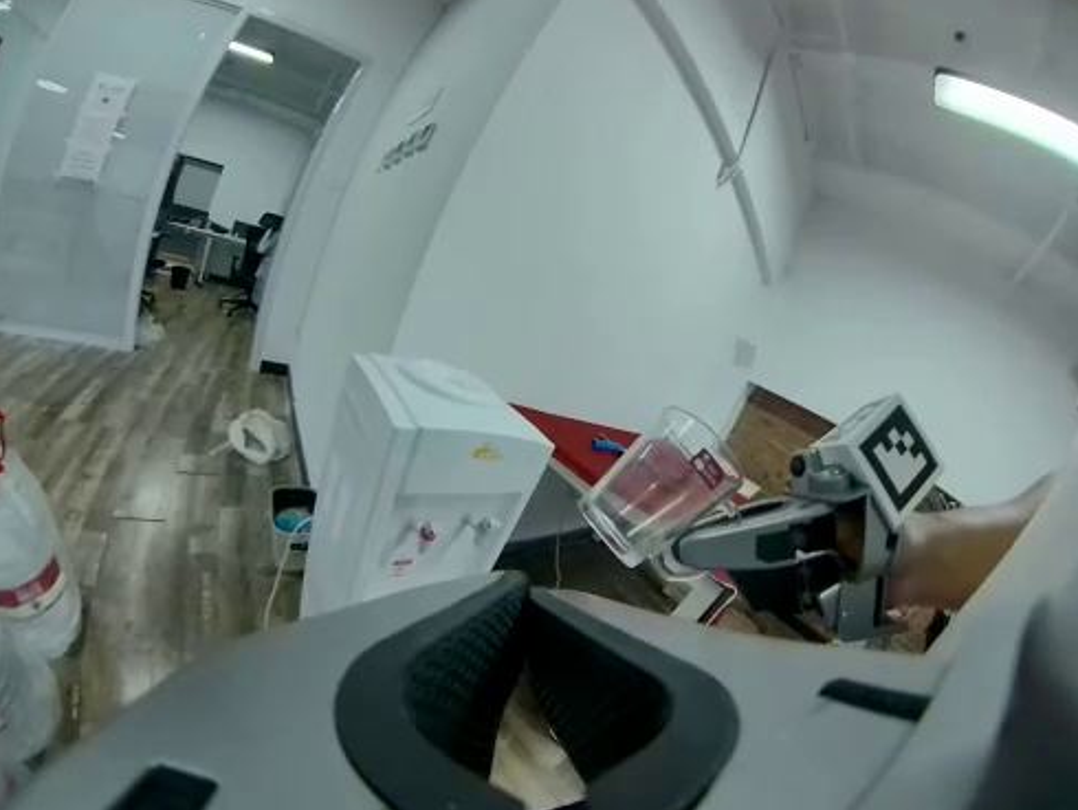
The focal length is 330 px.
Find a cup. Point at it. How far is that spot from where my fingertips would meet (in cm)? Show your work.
Where the fingertips would meet: pixel (545, 587), depth ~ 11.0 cm
Cup: pixel (658, 485), depth ~ 21.9 cm
Ahead = object depth - fingertip depth = 21.9 - 11.0 = 10.9 cm
Right of the fingertips ~ 8.6 cm
Down from the fingertips ~ -1.8 cm
Total distance = sqrt(ahead**2 + right**2 + down**2) = sqrt(10.9**2 + 8.6**2 + (-1.8)**2) = 14.0 cm
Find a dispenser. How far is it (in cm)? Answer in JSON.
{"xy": [410, 485], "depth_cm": 41.8}
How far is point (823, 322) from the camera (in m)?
1.903
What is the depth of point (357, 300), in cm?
101.8
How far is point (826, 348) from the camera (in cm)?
190.6
